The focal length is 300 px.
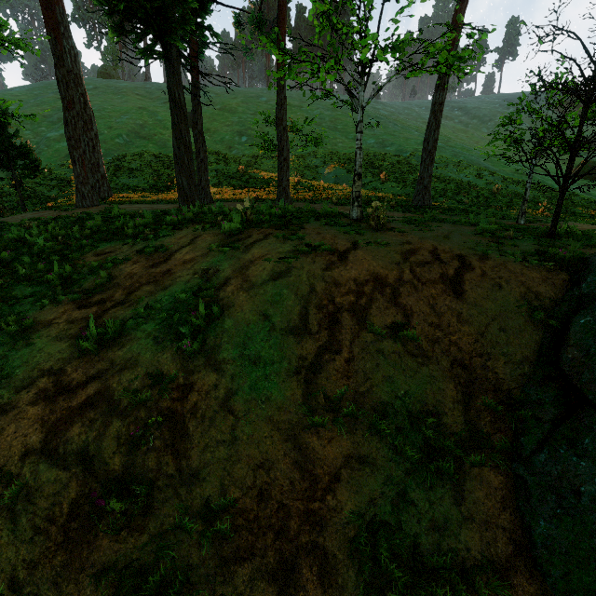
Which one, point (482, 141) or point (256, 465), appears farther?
point (482, 141)

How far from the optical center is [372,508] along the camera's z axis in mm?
3994

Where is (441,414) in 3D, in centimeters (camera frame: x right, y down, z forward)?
(216, 176, 448)

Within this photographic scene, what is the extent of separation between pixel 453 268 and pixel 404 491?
392 cm

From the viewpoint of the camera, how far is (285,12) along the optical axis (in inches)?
557

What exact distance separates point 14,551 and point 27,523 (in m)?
0.25

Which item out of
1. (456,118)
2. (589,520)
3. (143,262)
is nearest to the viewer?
(589,520)

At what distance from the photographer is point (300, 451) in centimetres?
420

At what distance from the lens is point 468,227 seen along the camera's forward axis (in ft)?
31.2

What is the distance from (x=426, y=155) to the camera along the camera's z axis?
650 inches

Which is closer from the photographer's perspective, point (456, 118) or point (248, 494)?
point (248, 494)

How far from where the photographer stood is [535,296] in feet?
17.2

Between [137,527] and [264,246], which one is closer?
[137,527]

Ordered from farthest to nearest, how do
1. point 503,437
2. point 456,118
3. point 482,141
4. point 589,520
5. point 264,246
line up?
point 456,118 → point 482,141 → point 264,246 → point 503,437 → point 589,520

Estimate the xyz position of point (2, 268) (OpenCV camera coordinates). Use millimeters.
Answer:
(-8224, -816, 8289)

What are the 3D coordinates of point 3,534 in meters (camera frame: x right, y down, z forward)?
(-3.34, 2.67, 3.37)

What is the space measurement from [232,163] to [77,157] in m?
17.1

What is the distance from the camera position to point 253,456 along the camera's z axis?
4102 mm

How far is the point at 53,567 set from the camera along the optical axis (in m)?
3.35

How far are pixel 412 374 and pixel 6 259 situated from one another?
11412 millimetres

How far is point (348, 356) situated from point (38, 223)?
14.2 metres

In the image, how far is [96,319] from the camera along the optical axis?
5629 millimetres

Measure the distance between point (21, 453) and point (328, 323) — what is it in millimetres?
4462
